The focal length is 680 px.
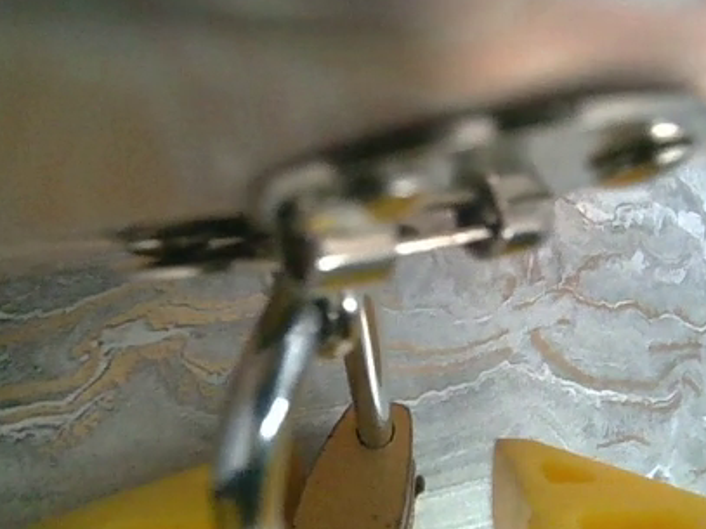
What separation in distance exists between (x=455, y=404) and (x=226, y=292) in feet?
0.16

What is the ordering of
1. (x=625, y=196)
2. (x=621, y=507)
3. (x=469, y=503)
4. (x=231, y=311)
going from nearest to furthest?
(x=621, y=507) < (x=231, y=311) < (x=469, y=503) < (x=625, y=196)

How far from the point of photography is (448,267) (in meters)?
0.12

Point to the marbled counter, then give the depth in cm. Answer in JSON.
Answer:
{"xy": [653, 325], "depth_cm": 15.8}

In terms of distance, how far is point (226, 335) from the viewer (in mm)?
100

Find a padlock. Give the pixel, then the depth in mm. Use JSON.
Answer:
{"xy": [340, 489], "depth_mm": 94}

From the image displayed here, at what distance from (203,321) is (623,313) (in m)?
0.10

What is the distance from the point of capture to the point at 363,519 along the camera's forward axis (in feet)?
0.29

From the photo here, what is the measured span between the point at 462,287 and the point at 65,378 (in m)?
0.07

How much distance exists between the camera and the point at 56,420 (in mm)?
87

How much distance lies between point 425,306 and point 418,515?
35 mm

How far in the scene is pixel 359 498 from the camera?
9.3 centimetres

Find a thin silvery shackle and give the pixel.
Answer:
(257,446)

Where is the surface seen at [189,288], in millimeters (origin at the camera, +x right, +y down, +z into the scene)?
(-23, 3, 98)

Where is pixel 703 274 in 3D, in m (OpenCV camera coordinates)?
(0.092, 0.003, 0.174)

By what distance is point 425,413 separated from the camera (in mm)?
118

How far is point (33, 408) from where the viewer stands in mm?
86

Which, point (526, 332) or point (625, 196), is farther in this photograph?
point (625, 196)

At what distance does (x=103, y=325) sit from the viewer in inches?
3.59

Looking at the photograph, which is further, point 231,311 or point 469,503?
point 469,503

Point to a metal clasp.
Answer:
[410, 221]
